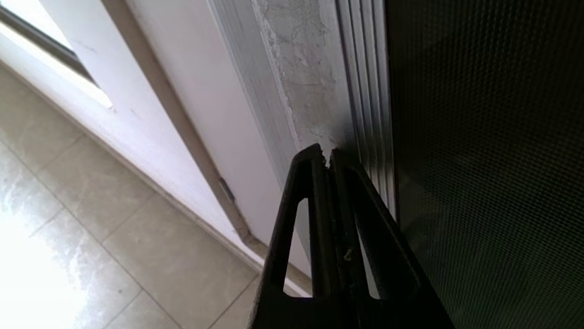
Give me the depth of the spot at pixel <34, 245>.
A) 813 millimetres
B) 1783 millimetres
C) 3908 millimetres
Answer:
B
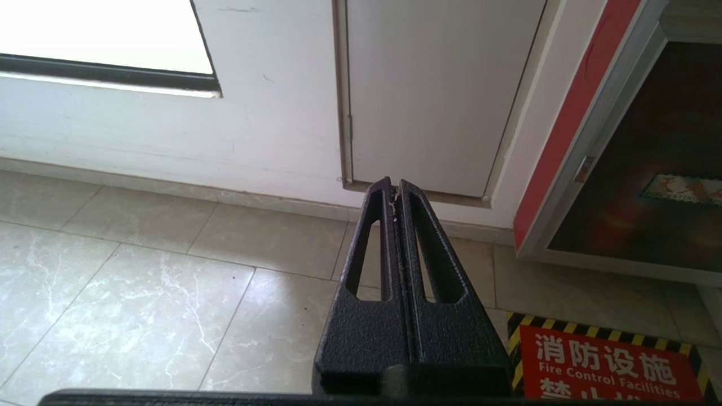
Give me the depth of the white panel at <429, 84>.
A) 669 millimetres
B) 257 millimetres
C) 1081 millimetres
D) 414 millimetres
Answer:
C
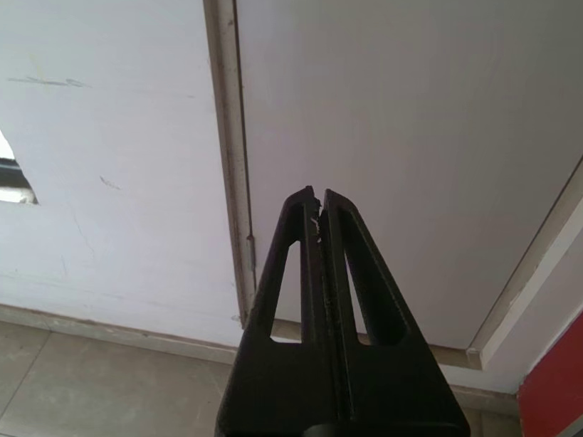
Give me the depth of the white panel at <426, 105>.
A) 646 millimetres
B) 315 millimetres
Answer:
A
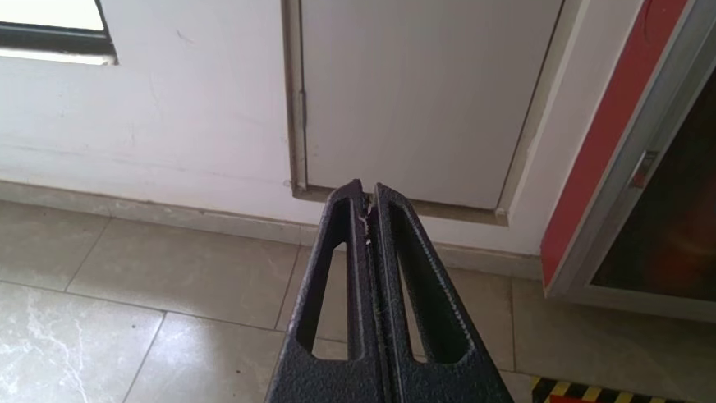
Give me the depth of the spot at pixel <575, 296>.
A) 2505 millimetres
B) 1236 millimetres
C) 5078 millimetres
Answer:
B
